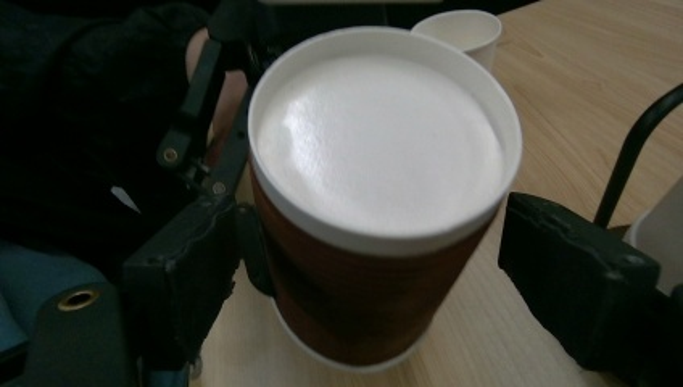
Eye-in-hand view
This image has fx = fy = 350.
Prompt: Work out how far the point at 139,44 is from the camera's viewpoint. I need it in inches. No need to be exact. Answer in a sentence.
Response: From the look of it, the point at 139,44 is 10 in from the camera.

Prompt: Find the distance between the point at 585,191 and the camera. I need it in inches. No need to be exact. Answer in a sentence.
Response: The estimated depth of the point at 585,191 from the camera is 10 in.

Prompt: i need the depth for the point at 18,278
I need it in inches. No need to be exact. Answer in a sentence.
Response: The distance from the camera to the point at 18,278 is 9 in.

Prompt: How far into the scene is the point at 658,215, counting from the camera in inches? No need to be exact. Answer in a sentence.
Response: From the lens, the point at 658,215 is about 6 in away.

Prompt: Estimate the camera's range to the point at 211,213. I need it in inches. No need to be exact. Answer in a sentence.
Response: The depth of the point at 211,213 is 3 in.

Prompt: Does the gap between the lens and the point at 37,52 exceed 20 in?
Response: No.

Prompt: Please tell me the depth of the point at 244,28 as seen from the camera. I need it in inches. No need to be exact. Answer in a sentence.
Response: Seen from the camera, the point at 244,28 lies at a depth of 6 in.

